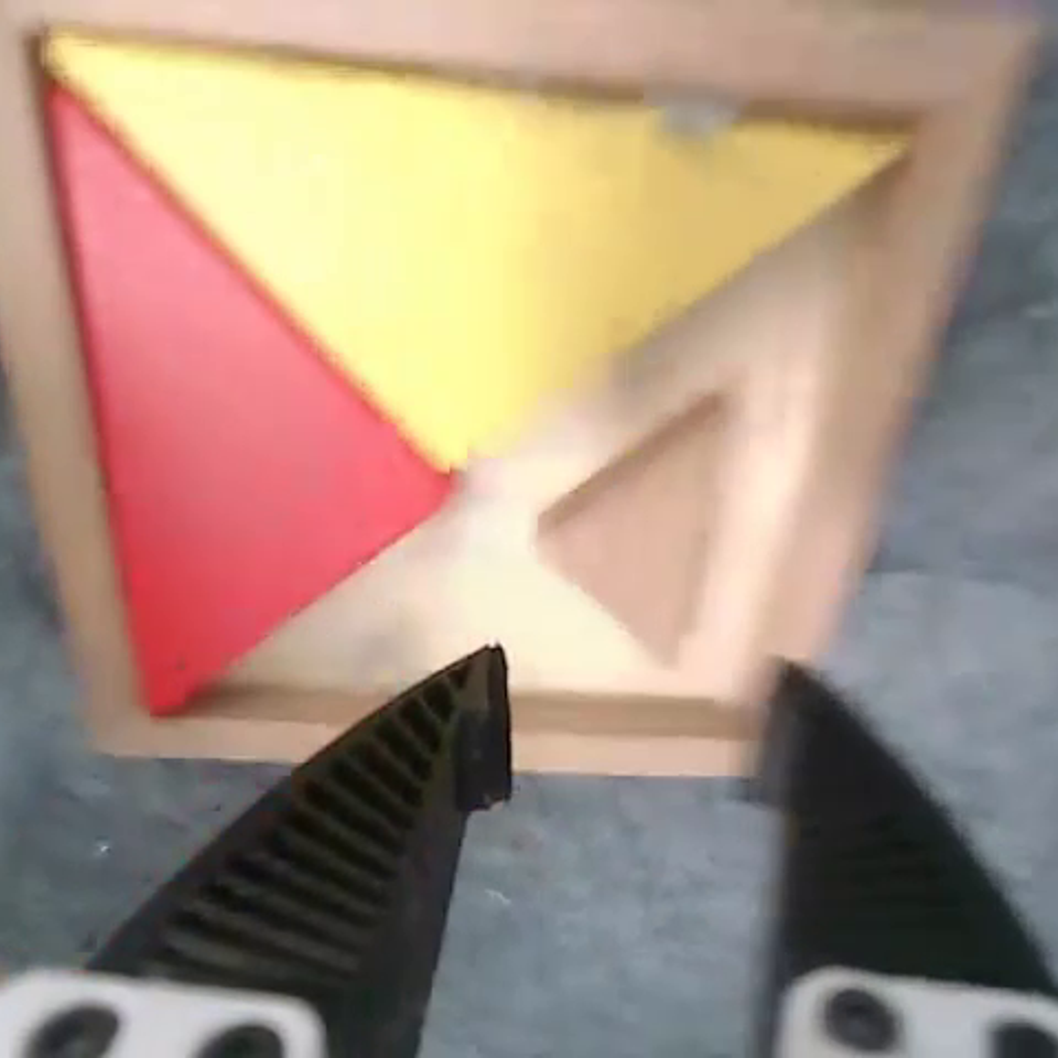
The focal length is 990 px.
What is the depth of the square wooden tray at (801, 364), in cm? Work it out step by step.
True size: about 12.2 cm
Edge pixels: (12, 386), (918, 386)
Apparent size = 918 - 12 = 906 px
Depth = focal length * true size / apparent size = 990 * 12.2 / 906 = 13.3 cm
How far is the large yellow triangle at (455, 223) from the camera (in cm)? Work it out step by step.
True size: about 4.7 cm
Edge pixels: (427, 452), (473, 87)
Apparent size = sqrt((473 - 427)^2 + (452 - 87)^2) = 368 px
Depth = focal length * true size / apparent size = 990 * 4.7 / 368 = 12.6 cm
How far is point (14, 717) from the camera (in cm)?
17.6
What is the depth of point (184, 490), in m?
0.140
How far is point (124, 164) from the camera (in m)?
0.115
